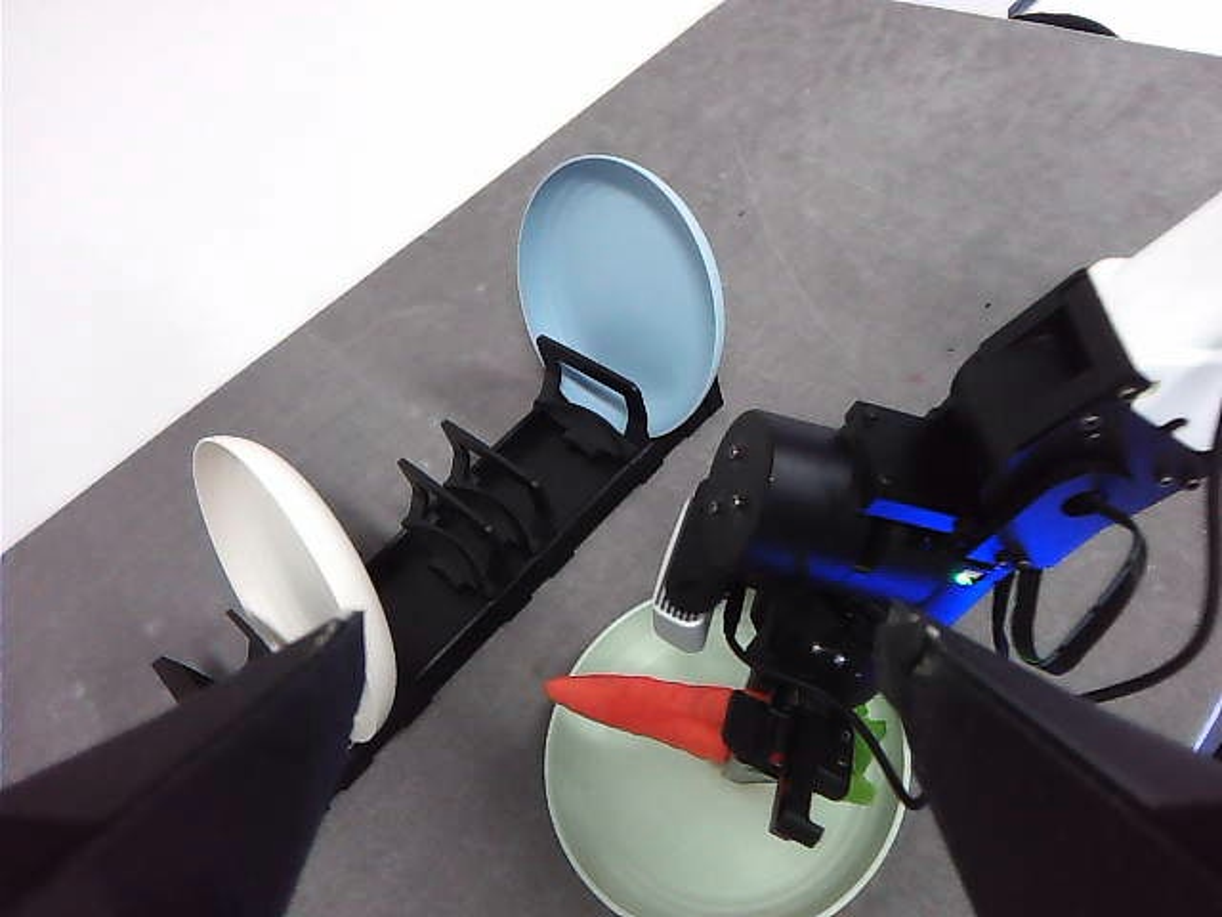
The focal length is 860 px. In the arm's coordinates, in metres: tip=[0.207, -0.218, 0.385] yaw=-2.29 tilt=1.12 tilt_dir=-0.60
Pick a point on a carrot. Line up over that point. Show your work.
Carrot: at (640, 705)
Where the gripper would land: below the image
Offset right in the image ≈ -0.058 m
Offset up in the image ≈ 0.125 m
Image right, in the arm's axes = (cos(yaw), sin(yaw)) = (cos(-2.29), sin(-2.29)) = (-0.659, -0.752)
Image up, in the arm's axes = (-sin(yaw), cos(yaw)) = (0.752, -0.659)
Move = offset right × image right + offset up × image up = -0.058 × (-0.659, -0.752) + 0.125 × (0.752, -0.659) = (0.132, -0.039) m
New position = tip + move = (0.207, -0.218) + (0.132, -0.039) = (0.339, -0.257) m
Distance to move = √(0.132² + (-0.039)²) = 0.138 m
Lined up before moving (within 0.02 m)? 0.138 ≥ 0.02, so no
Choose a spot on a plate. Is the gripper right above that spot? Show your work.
Plate: at (640, 831)
Where the gripper would land: below the image
Offset right in the image ≈ -0.080 m
Offset up in the image ≈ 0.102 m
Image right, in the arm's axes = (cos(yaw), sin(yaw)) = (cos(-2.29), sin(-2.29)) = (-0.659, -0.752)
Image up, in the arm's axes = (-sin(yaw), cos(yaw)) = (0.752, -0.659)
Move = offset right × image right + offset up × image up = -0.080 × (-0.659, -0.752) + 0.102 × (0.752, -0.659) = (0.129, -0.007) m
New position = tip + move = (0.207, -0.218) + (0.129, -0.007) = (0.336, -0.225) m
Distance to move = √(0.129² + (-0.007)²) = 0.129 m
Lined up (within 0.02 m)? 0.129 ≥ 0.02, so no
